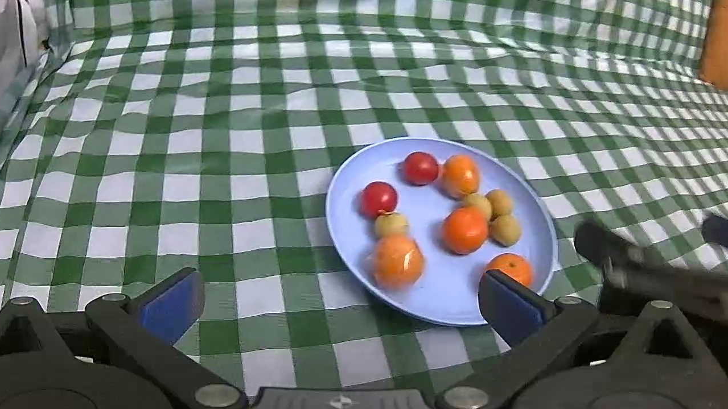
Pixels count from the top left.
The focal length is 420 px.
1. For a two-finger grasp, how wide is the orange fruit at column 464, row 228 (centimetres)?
4.0 centimetres
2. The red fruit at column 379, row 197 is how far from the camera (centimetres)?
35.0 centimetres
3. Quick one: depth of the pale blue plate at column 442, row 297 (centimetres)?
31.0 centimetres
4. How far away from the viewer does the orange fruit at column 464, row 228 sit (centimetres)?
33.0 centimetres
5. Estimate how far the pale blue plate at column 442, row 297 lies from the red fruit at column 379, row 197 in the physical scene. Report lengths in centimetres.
9.7 centimetres
